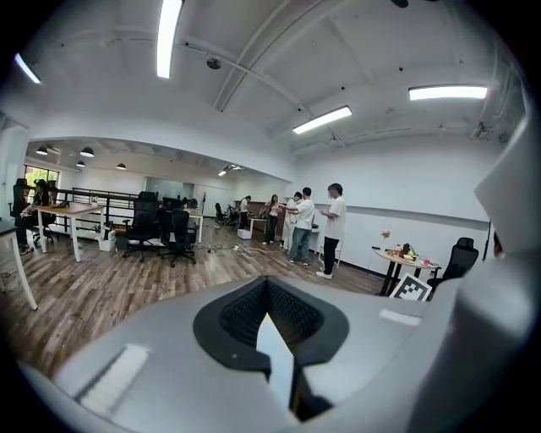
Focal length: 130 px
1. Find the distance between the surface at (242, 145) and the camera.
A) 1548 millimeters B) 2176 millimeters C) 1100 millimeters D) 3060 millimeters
D
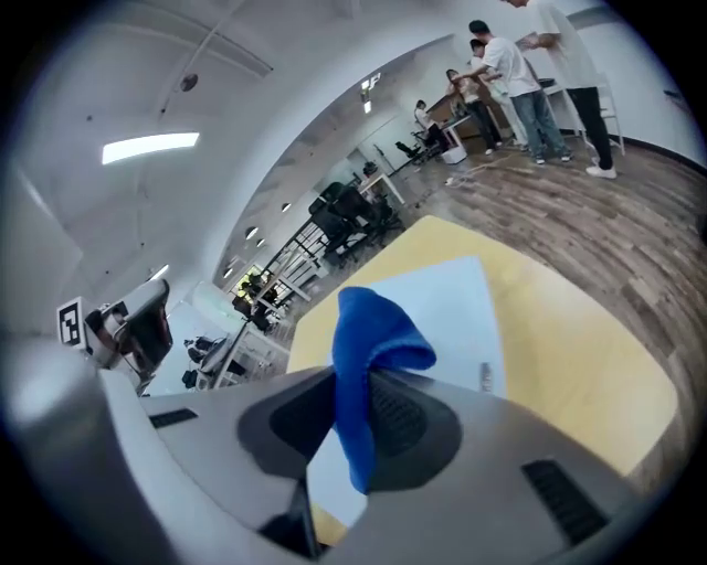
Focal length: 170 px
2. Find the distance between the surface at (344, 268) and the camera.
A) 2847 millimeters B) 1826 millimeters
A
